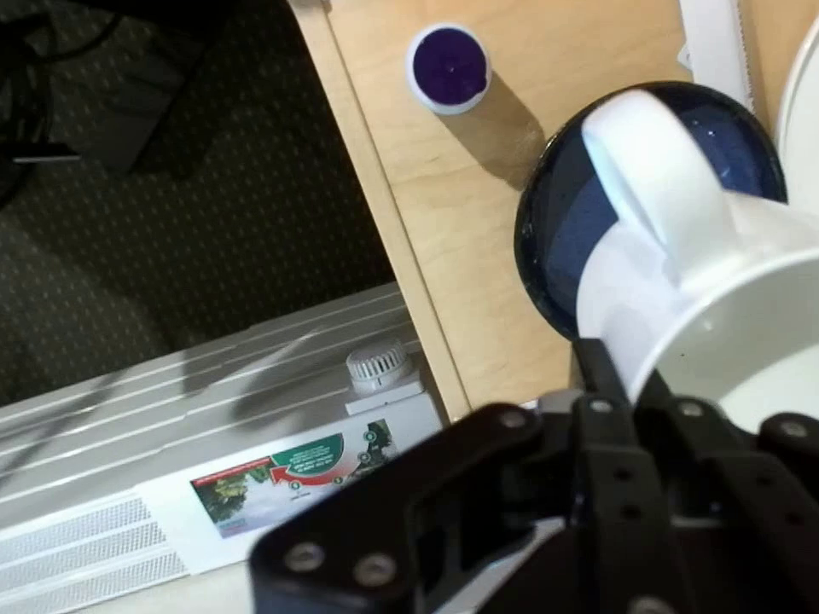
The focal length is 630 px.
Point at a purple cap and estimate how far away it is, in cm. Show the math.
Location: (445, 58)
Edge pixels: (407, 69), (489, 69)
Size in the image = 489 - 407 = 82 px
True size ≈ 4.4 cm
Distance = focal length · true size / size in the image = 630 · 4.4 / 82 = 33.8 cm
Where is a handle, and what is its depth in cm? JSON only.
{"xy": [658, 177], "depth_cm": 14.6}
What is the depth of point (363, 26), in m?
0.423
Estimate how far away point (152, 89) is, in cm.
103.0
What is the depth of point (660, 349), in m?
0.144
